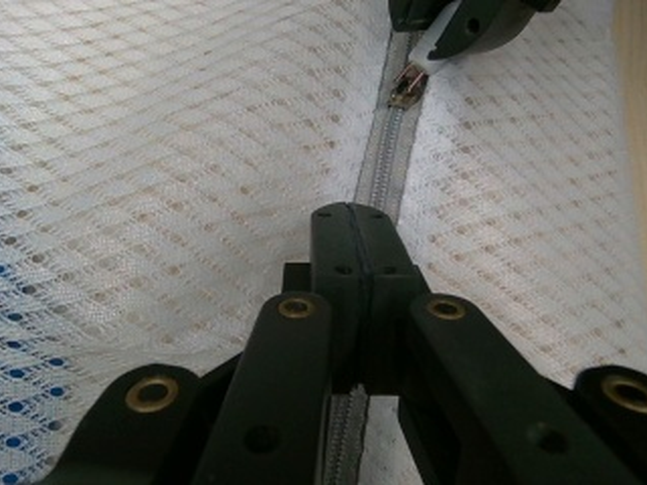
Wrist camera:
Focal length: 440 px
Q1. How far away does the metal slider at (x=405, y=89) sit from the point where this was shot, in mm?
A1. From where the picture was taken, the metal slider at (x=405, y=89) is about 126mm away.

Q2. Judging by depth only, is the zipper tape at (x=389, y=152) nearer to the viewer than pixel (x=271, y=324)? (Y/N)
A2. N

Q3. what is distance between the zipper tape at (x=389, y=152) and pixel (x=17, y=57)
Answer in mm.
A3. As the crow flies, the zipper tape at (x=389, y=152) to pixel (x=17, y=57) is 111mm.

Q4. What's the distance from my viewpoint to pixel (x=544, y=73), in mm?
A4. The distance between the lens and pixel (x=544, y=73) is 132mm.

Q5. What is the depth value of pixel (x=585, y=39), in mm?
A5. From where the picture was taken, pixel (x=585, y=39) is about 141mm away.

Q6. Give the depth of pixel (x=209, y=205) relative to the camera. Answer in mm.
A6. In camera coordinates, pixel (x=209, y=205) has a depth of 114mm.

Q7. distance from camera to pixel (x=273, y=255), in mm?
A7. The photo places pixel (x=273, y=255) at a depth of 109mm.

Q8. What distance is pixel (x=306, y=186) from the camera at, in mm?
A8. The distance between the lens and pixel (x=306, y=186) is 117mm.

